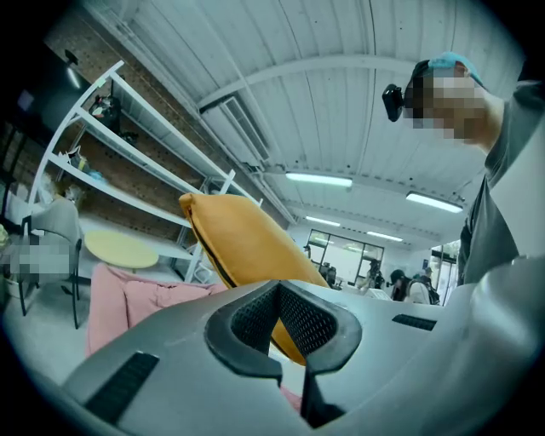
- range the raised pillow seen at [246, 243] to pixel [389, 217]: 15 feet
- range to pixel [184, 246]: 6 feet
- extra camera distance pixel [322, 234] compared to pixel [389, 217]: 8 feet
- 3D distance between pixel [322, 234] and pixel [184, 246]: 17 feet
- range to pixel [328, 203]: 13 feet
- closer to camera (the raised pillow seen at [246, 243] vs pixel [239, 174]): The raised pillow seen at [246, 243]
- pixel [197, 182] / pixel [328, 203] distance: 12 feet
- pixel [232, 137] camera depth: 7 feet
